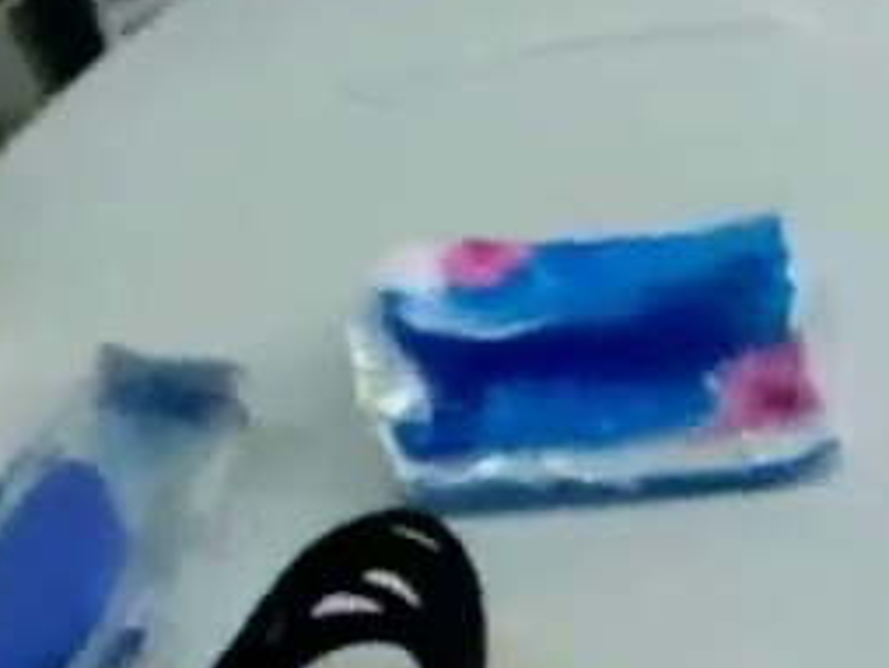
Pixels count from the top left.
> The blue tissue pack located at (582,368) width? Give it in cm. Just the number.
13.3
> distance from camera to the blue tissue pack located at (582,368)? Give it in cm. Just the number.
21.3
